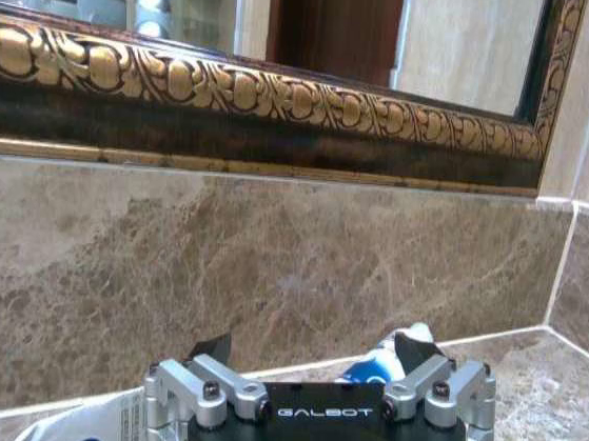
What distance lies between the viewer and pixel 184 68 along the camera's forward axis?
202 millimetres

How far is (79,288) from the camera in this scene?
215 millimetres

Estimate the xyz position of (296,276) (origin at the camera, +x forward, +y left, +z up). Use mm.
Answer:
(275, -2, -34)

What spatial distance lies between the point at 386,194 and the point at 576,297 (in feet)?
0.952

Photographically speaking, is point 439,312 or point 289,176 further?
point 439,312

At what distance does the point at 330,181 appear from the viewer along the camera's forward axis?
0.270 meters

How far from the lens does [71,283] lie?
21.3 centimetres

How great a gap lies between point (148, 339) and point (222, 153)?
0.111 m

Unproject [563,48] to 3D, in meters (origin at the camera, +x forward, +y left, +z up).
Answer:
(0.317, -0.249, 0.119)

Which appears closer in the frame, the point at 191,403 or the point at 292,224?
the point at 191,403

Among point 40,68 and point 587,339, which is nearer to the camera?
point 40,68

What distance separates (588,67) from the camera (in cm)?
38.3

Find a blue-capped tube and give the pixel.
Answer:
(371,368)

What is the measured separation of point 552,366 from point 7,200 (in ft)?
1.579

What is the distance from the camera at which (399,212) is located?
301 mm

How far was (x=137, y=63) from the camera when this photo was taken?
192 mm

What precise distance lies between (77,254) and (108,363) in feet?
0.202

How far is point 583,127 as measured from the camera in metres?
0.402
